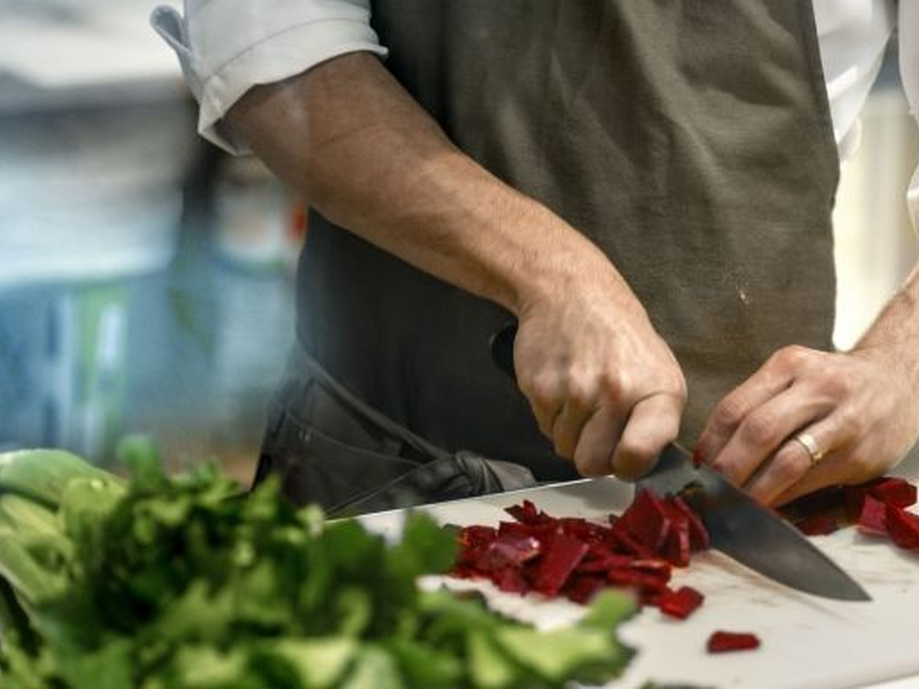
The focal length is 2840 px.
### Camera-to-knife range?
The knife has a depth from the camera of 1.63 m.

